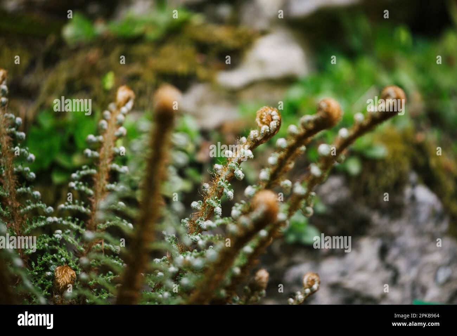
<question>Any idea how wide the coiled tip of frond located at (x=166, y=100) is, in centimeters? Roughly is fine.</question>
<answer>2</answer>
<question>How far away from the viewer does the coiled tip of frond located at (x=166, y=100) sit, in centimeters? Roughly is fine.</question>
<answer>34</answer>
